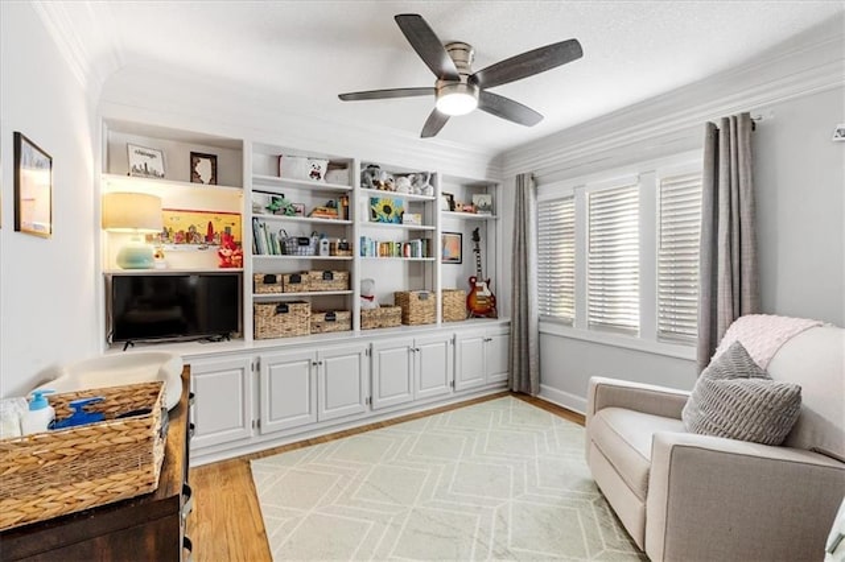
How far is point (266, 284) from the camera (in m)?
3.16
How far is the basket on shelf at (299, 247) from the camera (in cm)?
333.0
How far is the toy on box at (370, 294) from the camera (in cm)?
375.6
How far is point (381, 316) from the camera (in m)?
3.68
